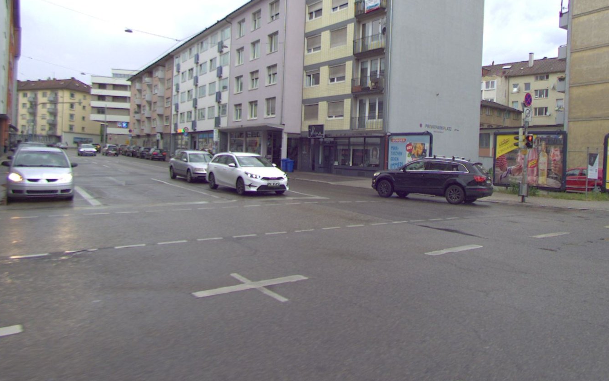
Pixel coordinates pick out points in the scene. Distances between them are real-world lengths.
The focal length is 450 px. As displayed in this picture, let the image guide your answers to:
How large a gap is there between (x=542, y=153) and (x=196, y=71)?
45.8 m

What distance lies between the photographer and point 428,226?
10735mm

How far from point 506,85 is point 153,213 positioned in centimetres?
7445

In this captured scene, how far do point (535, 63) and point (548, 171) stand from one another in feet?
199

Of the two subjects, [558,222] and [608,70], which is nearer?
[558,222]

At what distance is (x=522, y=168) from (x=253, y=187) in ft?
48.5

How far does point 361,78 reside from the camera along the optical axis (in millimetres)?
31929

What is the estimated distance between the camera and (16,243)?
821 cm

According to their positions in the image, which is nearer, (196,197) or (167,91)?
(196,197)

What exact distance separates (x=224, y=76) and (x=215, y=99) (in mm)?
3495

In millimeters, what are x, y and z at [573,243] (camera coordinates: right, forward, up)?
(5291, 8696, -1016)

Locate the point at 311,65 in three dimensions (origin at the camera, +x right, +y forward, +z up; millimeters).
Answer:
(592, 37295, 10084)

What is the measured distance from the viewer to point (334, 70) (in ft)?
115

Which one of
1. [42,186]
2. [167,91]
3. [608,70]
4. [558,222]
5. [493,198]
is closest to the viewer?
[558,222]

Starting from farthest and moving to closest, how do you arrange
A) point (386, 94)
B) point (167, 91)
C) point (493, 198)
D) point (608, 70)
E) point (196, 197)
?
1. point (167, 91)
2. point (608, 70)
3. point (386, 94)
4. point (493, 198)
5. point (196, 197)

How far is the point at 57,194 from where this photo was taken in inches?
527

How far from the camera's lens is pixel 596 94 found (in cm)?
3436

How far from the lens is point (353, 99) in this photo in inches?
1308

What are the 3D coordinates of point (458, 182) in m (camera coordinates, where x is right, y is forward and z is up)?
(5.92, 17.06, 0.27)

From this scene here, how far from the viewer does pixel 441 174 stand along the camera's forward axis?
1705 cm

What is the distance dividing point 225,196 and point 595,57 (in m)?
33.4

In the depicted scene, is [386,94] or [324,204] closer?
[324,204]

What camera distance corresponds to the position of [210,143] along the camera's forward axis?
54.4 metres
